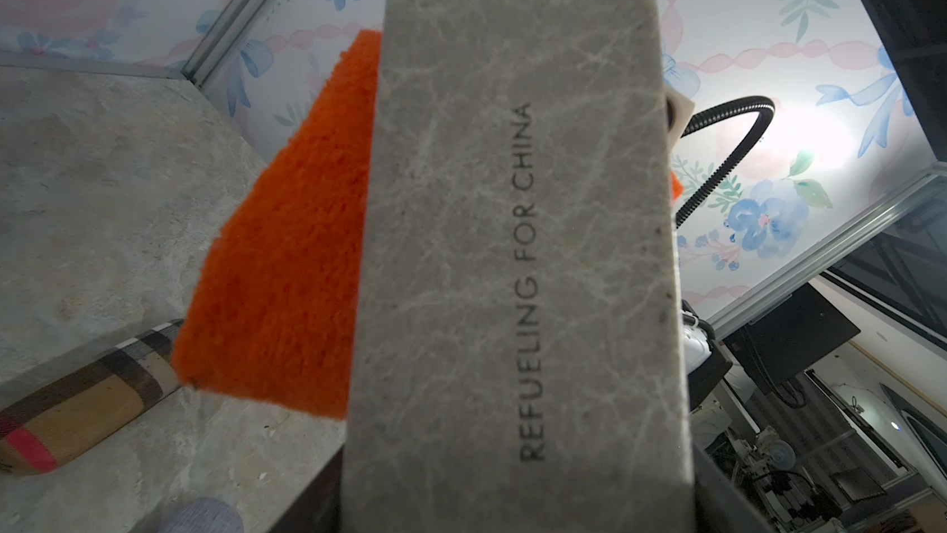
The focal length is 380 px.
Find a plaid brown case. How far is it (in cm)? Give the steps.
Position in the image: (99, 395)
Endpoints: (75, 371), (110, 433)
Apparent span = sqrt((110 - 75)**2 + (433 - 371)**2) = 71 px
Real span ~ 5.7 cm
Distance = focal length * real span / apparent span = 380 * 5.7 / 71 = 30.5 cm
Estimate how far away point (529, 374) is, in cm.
6.9
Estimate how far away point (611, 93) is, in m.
0.083
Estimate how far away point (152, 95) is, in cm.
59.4
